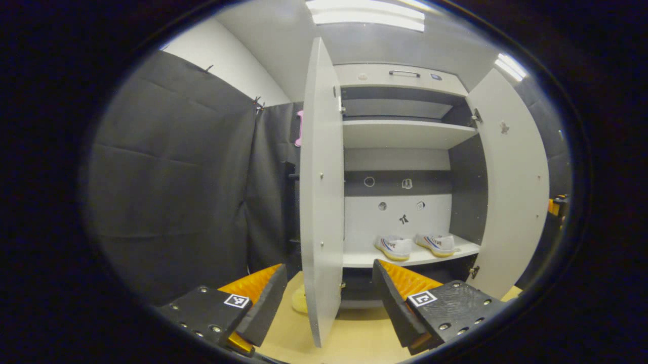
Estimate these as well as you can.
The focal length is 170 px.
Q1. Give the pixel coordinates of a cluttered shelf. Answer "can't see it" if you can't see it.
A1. can't see it

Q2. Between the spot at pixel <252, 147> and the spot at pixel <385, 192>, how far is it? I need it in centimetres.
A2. 98.1 centimeters

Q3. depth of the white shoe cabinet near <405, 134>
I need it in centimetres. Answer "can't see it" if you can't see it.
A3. Roughly 50.3 centimeters.

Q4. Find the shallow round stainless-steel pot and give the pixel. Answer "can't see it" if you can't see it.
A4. can't see it

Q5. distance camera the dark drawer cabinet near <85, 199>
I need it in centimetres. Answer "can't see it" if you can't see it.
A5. can't see it

